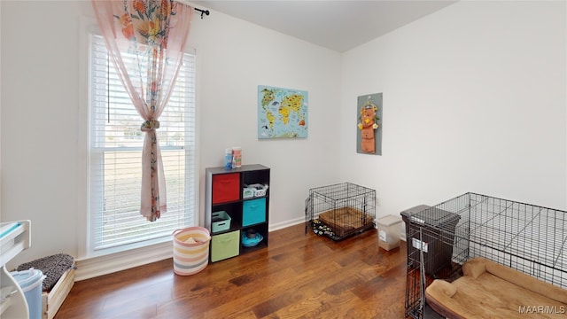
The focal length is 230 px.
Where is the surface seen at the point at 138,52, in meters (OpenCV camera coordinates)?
(-1.22, -0.90, 1.91)

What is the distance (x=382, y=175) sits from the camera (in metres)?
2.92

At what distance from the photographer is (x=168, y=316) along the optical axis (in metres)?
1.53

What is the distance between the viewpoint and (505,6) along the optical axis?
186cm

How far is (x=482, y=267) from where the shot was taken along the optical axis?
67.3 inches

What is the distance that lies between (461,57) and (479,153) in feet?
3.03

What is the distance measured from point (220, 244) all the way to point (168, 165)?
920mm

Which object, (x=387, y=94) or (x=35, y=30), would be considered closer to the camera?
(x=35, y=30)

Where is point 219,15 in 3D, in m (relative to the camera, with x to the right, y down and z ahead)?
(-0.67, -1.50, 2.36)

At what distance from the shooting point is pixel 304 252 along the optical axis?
7.79ft

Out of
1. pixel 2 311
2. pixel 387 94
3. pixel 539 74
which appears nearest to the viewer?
pixel 2 311

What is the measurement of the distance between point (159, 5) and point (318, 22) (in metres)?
1.58

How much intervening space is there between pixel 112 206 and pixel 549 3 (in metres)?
3.81

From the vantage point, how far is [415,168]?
2570 millimetres

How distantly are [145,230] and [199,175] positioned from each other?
0.71 metres

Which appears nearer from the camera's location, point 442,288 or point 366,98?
point 442,288

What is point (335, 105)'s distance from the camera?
133 inches

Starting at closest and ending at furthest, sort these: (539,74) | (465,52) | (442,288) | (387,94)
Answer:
(442,288), (539,74), (465,52), (387,94)

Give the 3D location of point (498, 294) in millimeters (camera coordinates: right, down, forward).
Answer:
(1407, 885, 1482)

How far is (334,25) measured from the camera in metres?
2.58

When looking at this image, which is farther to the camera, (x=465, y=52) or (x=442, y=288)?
(x=465, y=52)

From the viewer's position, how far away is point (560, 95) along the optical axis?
64.3 inches

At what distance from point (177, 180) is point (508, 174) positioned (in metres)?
2.97
